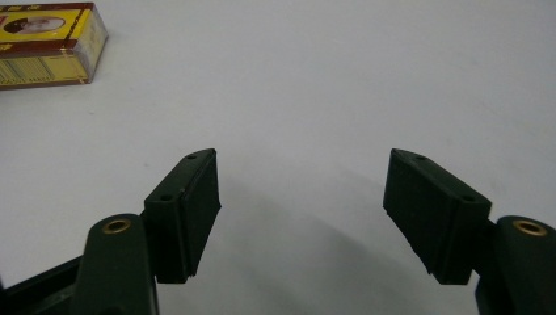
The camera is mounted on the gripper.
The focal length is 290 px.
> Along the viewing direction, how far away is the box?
About 6.2in from the camera.
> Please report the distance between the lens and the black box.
I don't see a black box.
